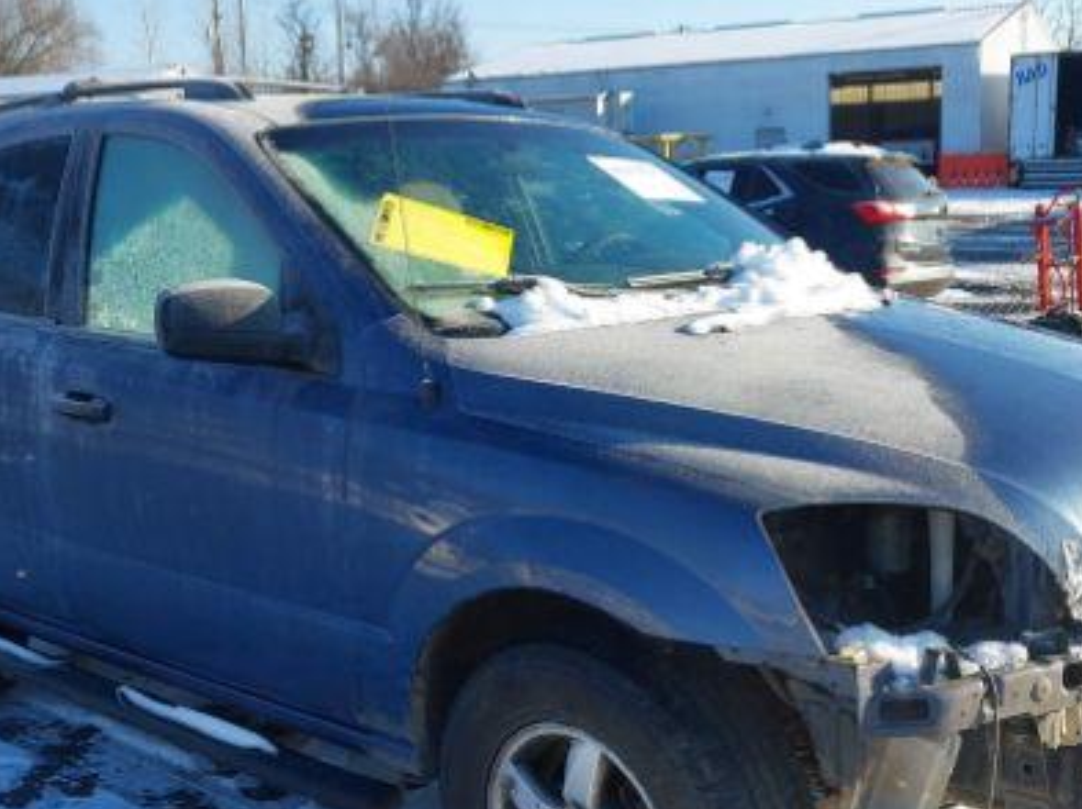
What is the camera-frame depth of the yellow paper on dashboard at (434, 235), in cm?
343.6
